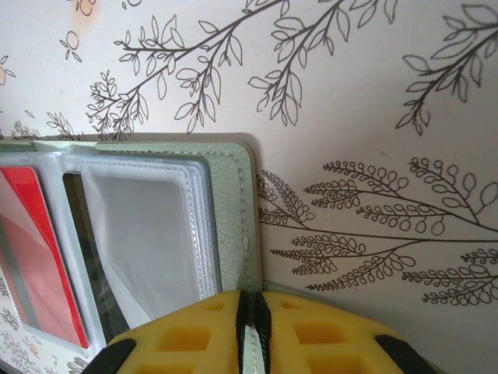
Does the red credit card lie left or right of the jaws?

Left

How far does the TCP still need to travel forward to reach the level of the red credit card, in inches?

1.6 inches

